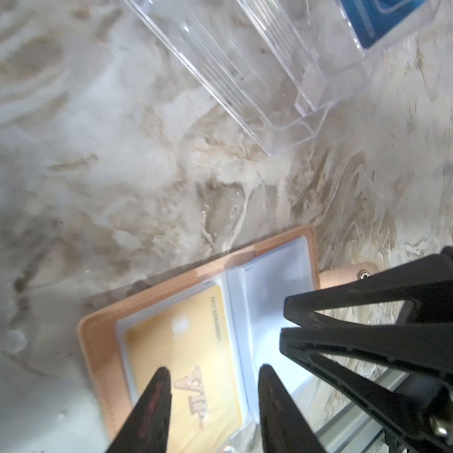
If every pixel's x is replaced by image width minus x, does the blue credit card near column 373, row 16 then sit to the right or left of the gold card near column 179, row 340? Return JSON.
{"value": "left"}

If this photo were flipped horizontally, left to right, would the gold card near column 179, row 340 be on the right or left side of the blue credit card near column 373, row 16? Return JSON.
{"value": "right"}

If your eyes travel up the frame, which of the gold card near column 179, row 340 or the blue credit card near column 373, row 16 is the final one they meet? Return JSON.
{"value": "the blue credit card"}

